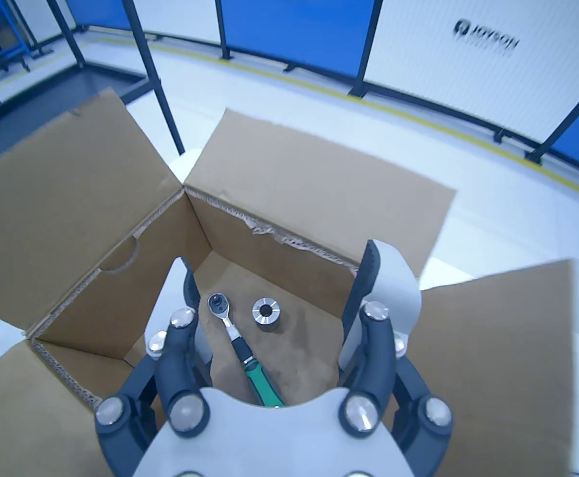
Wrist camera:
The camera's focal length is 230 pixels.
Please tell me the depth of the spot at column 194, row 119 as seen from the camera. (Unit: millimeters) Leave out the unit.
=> 1768
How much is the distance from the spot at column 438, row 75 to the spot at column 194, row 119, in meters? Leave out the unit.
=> 1.847
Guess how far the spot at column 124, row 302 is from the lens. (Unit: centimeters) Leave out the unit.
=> 28.3
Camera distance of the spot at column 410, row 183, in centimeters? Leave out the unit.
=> 25.2
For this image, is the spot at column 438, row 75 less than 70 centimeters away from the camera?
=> nope
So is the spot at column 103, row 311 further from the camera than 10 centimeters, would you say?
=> yep
